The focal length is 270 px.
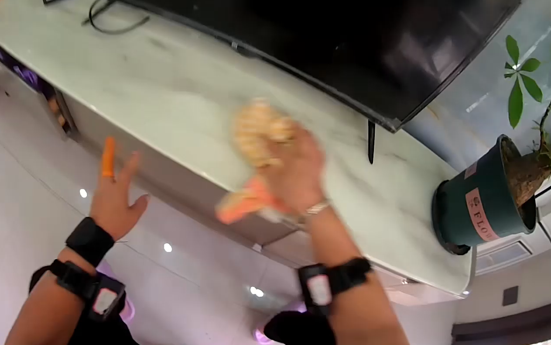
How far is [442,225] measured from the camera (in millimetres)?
499

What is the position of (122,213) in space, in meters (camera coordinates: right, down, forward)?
(-0.208, 0.062, 0.324)

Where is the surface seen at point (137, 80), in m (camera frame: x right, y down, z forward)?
(-0.237, -0.156, 0.401)

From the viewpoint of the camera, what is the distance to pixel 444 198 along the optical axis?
51.2cm

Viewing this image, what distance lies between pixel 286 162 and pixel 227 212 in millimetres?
112

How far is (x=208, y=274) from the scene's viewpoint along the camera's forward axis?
78.6 cm

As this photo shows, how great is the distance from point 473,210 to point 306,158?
35.8cm

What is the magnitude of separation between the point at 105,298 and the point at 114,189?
156 millimetres

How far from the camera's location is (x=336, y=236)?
0.341 m

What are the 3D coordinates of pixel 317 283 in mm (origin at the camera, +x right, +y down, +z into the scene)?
(53, 133, 298)

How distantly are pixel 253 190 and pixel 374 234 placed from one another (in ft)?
0.798

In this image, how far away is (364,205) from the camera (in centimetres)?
47.9

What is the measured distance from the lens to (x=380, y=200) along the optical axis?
1.613ft

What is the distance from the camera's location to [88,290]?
0.259 m

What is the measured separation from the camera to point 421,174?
564mm

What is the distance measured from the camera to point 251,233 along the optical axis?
66.1 cm
